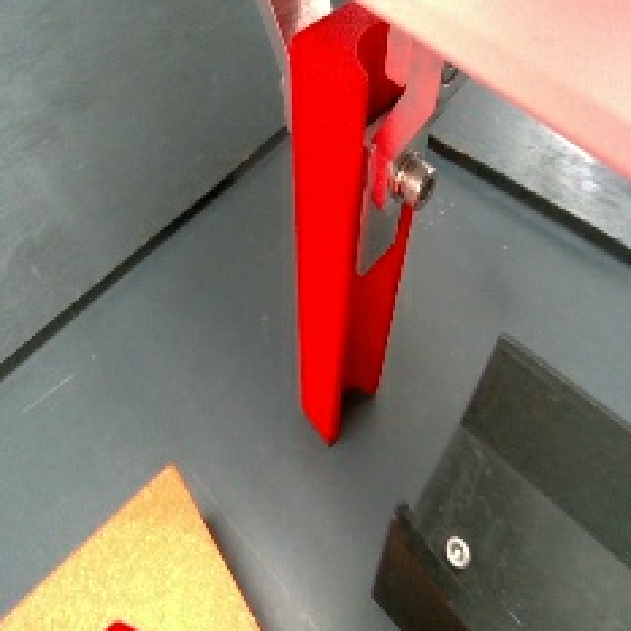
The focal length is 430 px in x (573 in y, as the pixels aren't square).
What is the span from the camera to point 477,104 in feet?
1.011

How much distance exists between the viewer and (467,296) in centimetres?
26.3

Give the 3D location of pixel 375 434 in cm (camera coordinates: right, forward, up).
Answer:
(3.1, 22.2, -4.7)

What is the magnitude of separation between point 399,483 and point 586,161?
205mm

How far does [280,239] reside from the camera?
0.953 ft

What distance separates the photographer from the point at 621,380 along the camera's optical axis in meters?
0.232

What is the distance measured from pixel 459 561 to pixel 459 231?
0.168 meters

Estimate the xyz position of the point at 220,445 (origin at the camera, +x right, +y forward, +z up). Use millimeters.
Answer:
(-49, 221, -51)

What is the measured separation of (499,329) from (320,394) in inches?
4.67

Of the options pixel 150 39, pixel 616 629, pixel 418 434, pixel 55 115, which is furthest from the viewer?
pixel 150 39

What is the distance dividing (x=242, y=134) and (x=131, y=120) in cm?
7.8

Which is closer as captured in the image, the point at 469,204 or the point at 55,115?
the point at 55,115

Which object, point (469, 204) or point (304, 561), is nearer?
point (304, 561)

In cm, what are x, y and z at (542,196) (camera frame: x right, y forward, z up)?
(15.6, 28.7, 6.1)

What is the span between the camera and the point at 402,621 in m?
0.170

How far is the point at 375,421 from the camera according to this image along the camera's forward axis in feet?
0.739

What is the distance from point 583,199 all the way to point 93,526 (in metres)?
0.321

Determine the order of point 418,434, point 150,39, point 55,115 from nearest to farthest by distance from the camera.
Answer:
point 418,434
point 55,115
point 150,39

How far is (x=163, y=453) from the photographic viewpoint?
219mm

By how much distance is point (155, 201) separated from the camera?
0.930ft

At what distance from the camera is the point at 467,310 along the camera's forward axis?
258 mm

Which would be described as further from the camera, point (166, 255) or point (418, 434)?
point (166, 255)

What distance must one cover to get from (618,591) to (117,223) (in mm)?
301
